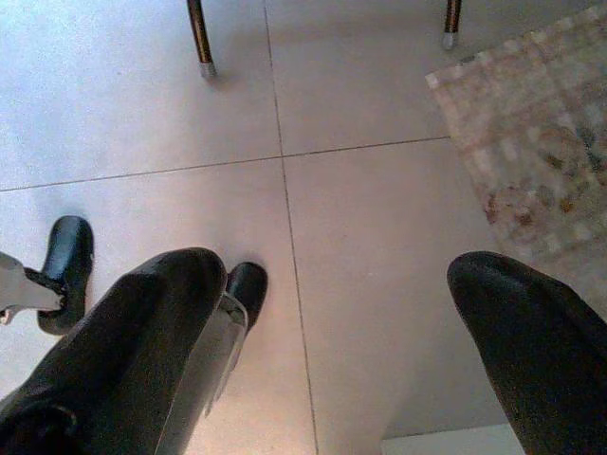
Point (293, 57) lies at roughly 65.7 centimetres from the camera.
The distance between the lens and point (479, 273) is 8.9 centimetres.
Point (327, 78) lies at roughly 65.7 centimetres from the camera.
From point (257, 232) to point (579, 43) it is 66.5 centimetres.
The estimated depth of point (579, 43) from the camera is 67.5 centimetres.
